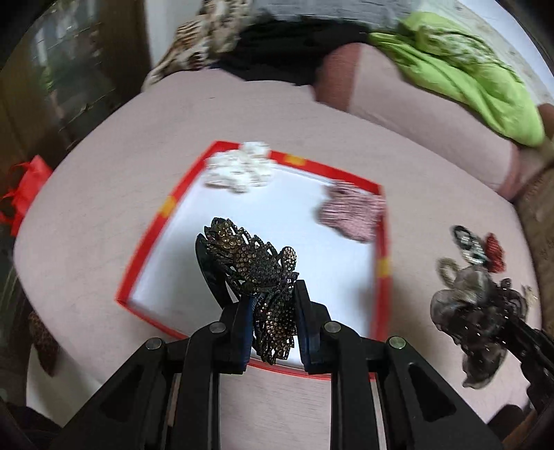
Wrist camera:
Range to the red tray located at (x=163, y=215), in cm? 22.3
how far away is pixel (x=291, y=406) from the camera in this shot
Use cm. 15.3
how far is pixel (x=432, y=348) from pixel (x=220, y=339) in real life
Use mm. 274
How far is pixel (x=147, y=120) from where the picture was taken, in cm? 38.3
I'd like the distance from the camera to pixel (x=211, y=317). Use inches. 7.5
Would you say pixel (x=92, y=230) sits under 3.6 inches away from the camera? no
